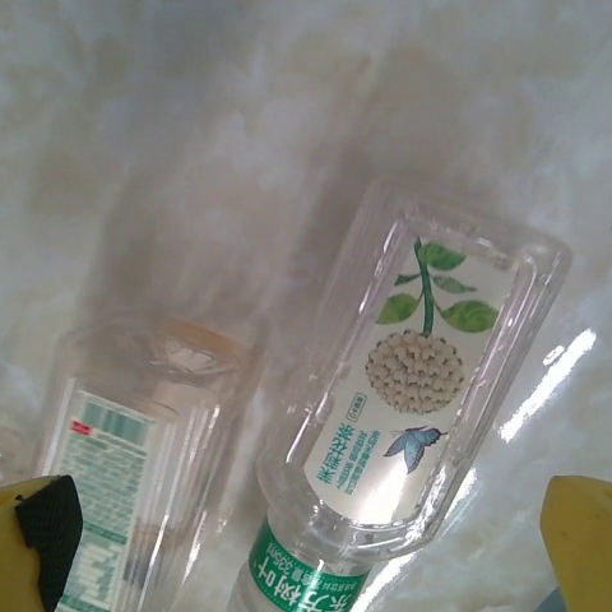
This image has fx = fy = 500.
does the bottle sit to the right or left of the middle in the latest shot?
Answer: right
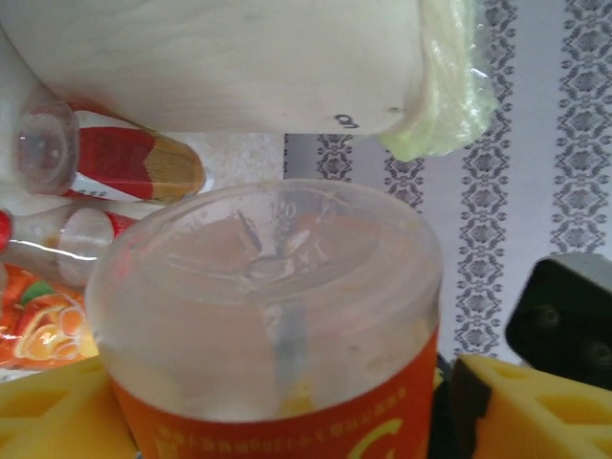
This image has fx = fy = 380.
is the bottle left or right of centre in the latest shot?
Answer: left
